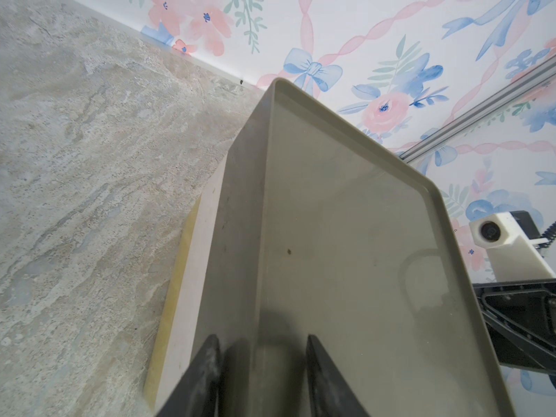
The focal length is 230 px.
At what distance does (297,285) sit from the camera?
0.361 feet

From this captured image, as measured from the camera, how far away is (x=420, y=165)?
0.824 meters

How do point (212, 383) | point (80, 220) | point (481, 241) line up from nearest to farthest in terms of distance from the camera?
point (212, 383) → point (80, 220) → point (481, 241)

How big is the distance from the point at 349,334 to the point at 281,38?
496 mm

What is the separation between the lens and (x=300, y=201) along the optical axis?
13.2cm

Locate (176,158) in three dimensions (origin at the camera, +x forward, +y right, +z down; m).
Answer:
(0.323, -0.145, -0.065)

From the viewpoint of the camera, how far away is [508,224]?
0.824 feet

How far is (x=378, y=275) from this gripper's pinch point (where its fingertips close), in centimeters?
8.8

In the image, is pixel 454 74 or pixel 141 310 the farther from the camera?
pixel 454 74

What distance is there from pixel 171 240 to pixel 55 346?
131 mm

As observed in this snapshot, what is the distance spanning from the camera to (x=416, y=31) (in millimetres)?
493

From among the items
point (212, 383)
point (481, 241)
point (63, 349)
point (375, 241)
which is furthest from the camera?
point (481, 241)

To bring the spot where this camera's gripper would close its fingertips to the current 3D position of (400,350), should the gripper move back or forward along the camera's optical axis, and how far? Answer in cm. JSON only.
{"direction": "forward", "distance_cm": 4.1}

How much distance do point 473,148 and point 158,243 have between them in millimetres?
856

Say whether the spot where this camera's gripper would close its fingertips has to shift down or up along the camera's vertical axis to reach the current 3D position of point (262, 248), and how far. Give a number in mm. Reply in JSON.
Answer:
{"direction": "up", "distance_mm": 37}

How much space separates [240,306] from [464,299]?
0.199 metres

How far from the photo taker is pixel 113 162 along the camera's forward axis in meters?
0.272

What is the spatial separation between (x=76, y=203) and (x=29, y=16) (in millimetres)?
252

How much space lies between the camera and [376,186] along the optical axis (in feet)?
0.611

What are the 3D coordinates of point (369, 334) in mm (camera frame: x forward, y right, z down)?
(126, 48, 63)

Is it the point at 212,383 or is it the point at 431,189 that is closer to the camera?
the point at 212,383

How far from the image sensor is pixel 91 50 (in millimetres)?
312

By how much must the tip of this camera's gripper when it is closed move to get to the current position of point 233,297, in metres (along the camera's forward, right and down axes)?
(0.002, -0.013, -0.017)

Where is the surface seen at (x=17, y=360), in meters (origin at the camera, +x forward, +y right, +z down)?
(0.172, -0.210, 0.114)

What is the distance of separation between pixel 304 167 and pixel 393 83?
0.580 meters

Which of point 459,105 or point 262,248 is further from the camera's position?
point 459,105

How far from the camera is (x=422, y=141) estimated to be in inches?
31.45
